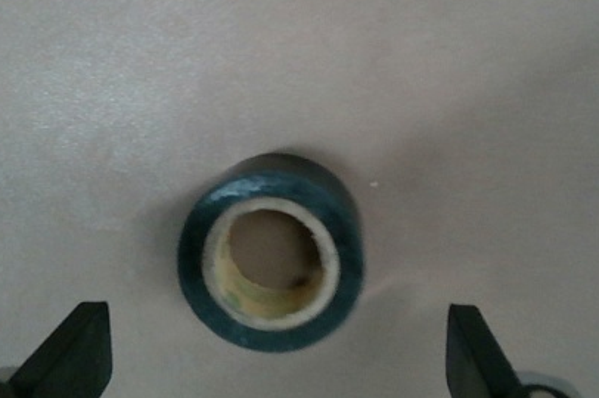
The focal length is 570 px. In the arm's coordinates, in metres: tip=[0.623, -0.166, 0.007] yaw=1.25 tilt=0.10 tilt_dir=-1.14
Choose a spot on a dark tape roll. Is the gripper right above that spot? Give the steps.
Dark tape roll: at (273, 252)
Going straight down, the gripper lands at: (278, 341)
Error right in the picture ≈ -0.002 m
Error up in the picture ≈ 0.024 m
Picture right, in the arm's axes = (cos(yaw), sin(yaw)) = (cos(1.25), sin(1.25)) = (0.315, 0.949)
Picture up, in the arm's axes = (-sin(yaw), cos(yaw)) = (-0.949, 0.315)
Move = error right × picture right + error up × picture up = -0.002 × (0.315, 0.949) + 0.024 × (-0.949, 0.315) = (-0.023, 0.006) m
New position = tip + move = (0.623, -0.166) + (-0.023, 0.006) = (0.600, -0.160) m
Distance to move = √((-0.023)² + 0.006²) = 0.024 m
Lined up (within 0.02 m)? 0.024 ≥ 0.02, so no
